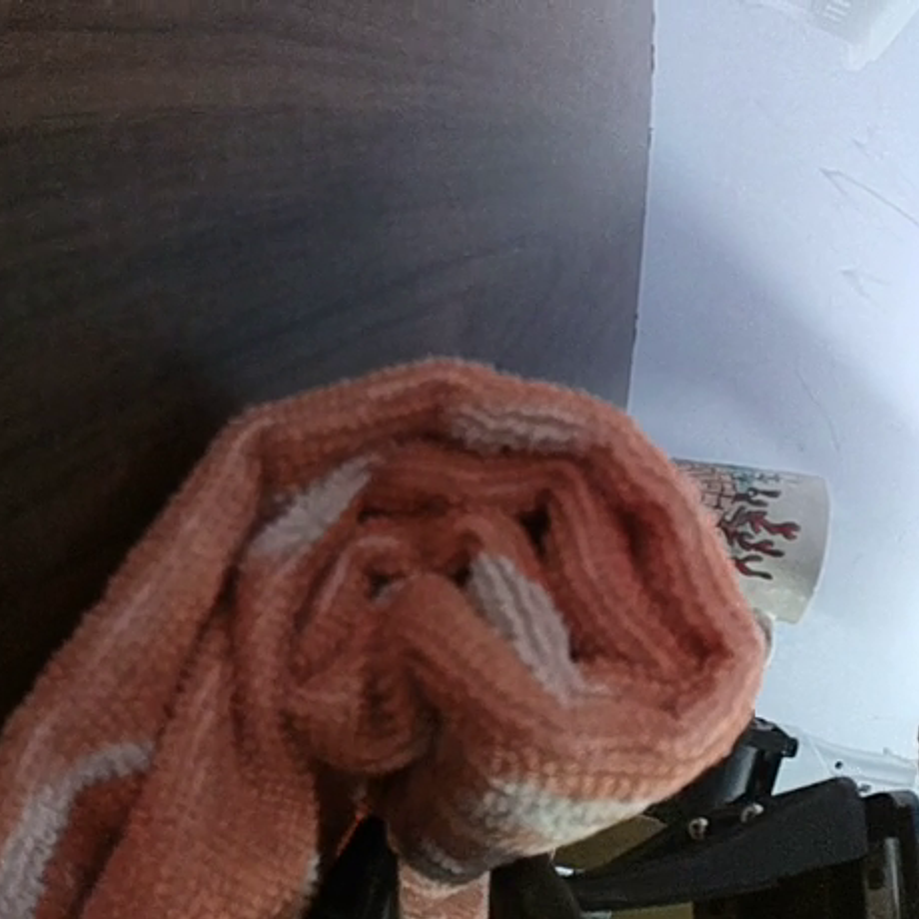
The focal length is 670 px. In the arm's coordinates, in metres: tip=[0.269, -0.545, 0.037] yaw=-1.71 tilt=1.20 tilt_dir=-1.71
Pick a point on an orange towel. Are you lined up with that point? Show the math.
Orange towel: pixel (430, 598)
Where the gripper would land if lowered straight down: (291, 796)
Offset right in the image ≈ -0.008 m (as if seen from straight overhead; perspective puts the point's pixel right of the landing spot)
Offset up in the image ≈ 0.051 m
Image right, in the arm's axes = (cos(yaw), sin(yaw)) = (cos(-1.71), sin(-1.71)) = (-0.139, -0.990)
Image up, in the arm's axes = (-sin(yaw), cos(yaw)) = (0.990, -0.139)
Move = offset right · image right + offset up · image up = -0.008 · (-0.139, -0.990) + 0.051 · (0.990, -0.139) = (0.052, 0.001) m
Target = tip + move = (0.269, -0.545) + (0.052, 0.001) = (0.321, -0.544) m
Distance to move = √(0.052² + 0.001²) = 0.052 m
Lined up (within 0.02 m)? 0.052 ≥ 0.02, so no
